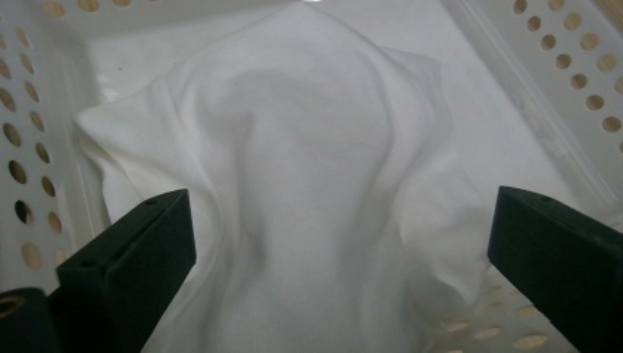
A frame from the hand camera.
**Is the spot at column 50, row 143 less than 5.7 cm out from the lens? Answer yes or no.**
no

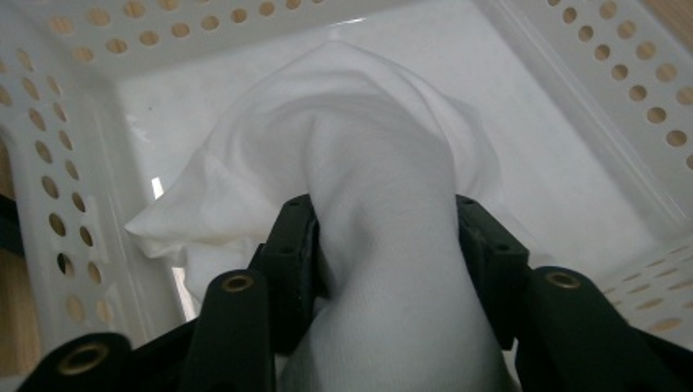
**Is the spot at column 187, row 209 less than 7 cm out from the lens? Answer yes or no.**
no

